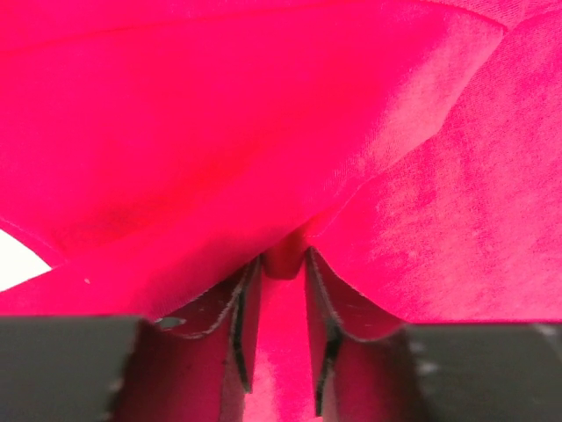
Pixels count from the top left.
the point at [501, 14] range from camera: 12.1 centimetres
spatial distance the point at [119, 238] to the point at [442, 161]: 13.4 centimetres
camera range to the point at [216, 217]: 12.4 centimetres
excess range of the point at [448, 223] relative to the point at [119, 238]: 2.2 centimetres
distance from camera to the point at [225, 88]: 11.8 centimetres
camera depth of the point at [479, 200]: 15.2 centimetres
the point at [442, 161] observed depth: 14.3 centimetres
